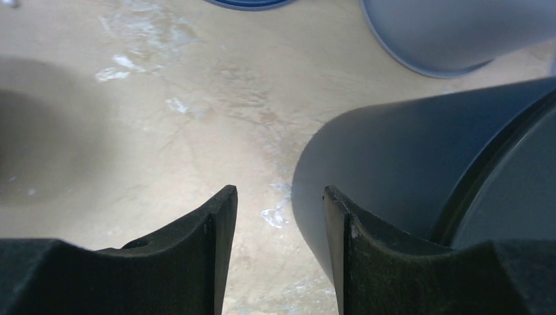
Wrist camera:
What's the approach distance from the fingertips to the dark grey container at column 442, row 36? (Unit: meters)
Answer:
0.202 m
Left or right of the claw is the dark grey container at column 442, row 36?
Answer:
right
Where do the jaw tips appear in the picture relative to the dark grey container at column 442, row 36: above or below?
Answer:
below
